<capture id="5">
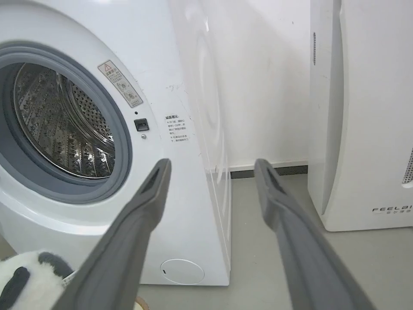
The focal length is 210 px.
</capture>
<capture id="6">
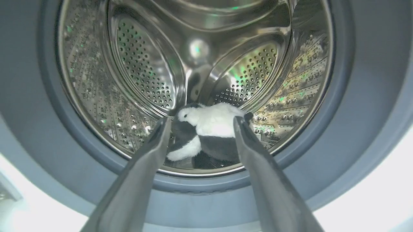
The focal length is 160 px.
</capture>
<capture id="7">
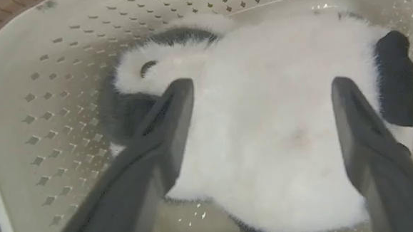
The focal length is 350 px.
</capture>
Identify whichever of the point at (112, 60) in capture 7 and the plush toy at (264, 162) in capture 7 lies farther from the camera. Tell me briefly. The more distant is the point at (112, 60) in capture 7.
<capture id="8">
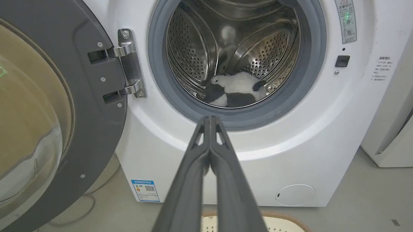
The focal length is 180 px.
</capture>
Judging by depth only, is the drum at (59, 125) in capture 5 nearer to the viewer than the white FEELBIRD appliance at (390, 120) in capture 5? no
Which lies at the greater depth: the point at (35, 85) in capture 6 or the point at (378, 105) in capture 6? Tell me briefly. The point at (35, 85) in capture 6, I'd say.
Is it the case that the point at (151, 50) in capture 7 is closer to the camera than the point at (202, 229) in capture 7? yes
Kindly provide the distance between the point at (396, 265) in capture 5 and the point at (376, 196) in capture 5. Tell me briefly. Roughly 7.2 inches in a straight line.
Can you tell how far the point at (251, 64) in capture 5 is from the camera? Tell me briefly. Estimated at 29.7 inches.
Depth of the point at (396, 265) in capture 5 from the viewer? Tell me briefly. 20.6 inches.
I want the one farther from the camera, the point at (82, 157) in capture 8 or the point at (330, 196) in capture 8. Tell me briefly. The point at (330, 196) in capture 8 is the farther one.
